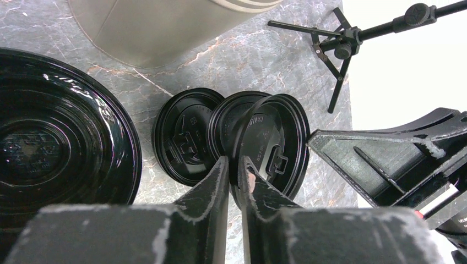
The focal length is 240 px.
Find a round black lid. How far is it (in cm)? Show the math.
Position in the image: (229, 111)
Endpoints: (208, 146), (250, 91)
Span in pixels = sqrt((250 - 208)^2 + (146 - 91)^2) = 69 px
True span ≈ 5.8 cm
Distance from the camera = focal length * true span / span in pixels = 240 * 5.8 / 69 = 20.2 cm
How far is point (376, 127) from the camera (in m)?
0.47
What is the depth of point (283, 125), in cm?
18.9
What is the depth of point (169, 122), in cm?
21.1
